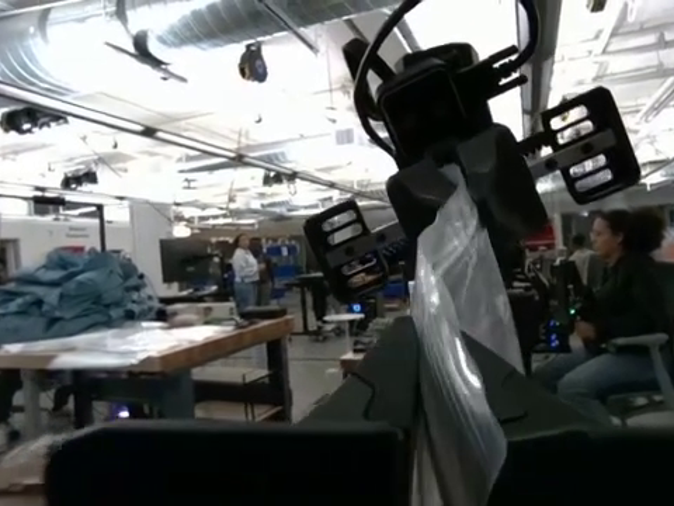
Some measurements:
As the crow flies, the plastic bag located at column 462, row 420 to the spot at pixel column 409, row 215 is 18 cm.
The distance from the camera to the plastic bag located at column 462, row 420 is 7 cm.
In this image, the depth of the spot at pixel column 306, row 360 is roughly 504 cm.
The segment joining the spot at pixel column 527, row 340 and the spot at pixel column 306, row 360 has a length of 466 cm.
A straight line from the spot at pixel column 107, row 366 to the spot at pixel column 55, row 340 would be 51 cm long.
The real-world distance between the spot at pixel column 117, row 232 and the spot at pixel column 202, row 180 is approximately 110 cm.
